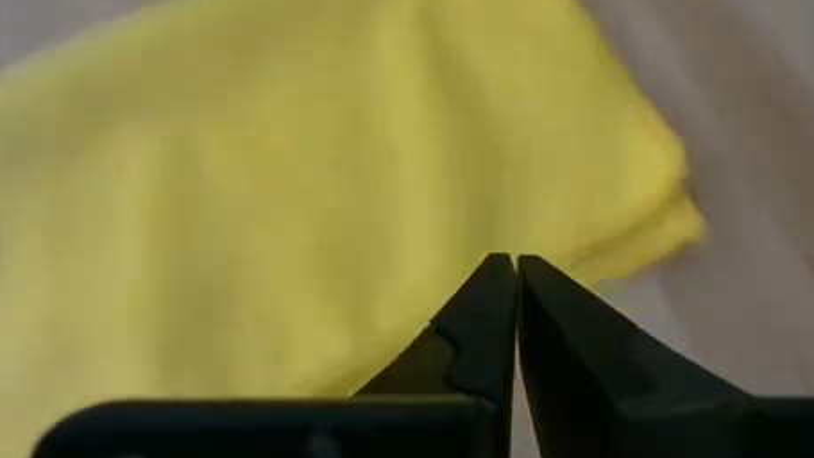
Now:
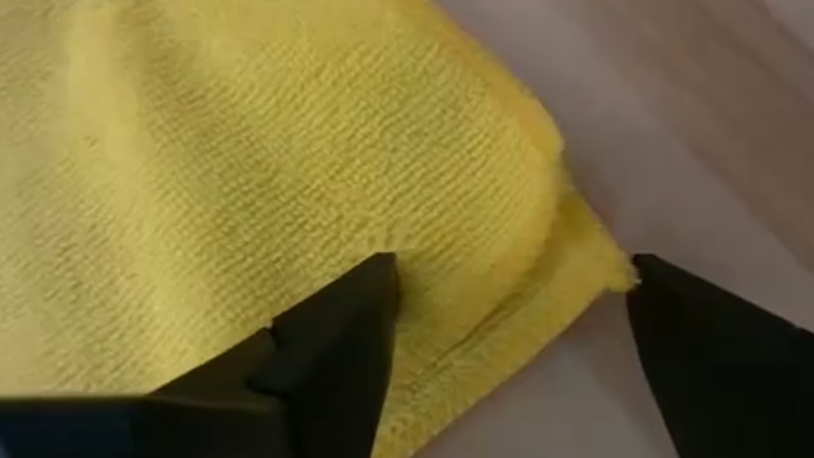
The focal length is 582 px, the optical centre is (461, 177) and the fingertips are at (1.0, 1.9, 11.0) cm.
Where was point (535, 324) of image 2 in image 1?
[645, 250]
